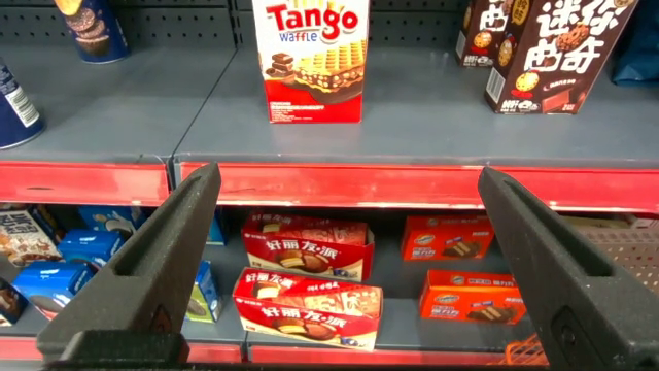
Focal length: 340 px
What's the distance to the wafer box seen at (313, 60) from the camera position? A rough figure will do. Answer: 29cm.
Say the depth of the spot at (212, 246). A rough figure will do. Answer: 66cm.
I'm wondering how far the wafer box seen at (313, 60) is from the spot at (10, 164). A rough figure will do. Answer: 28cm.
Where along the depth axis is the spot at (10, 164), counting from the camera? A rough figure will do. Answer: 29cm.
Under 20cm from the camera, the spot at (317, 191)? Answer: No.
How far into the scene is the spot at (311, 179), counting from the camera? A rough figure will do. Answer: 28cm.
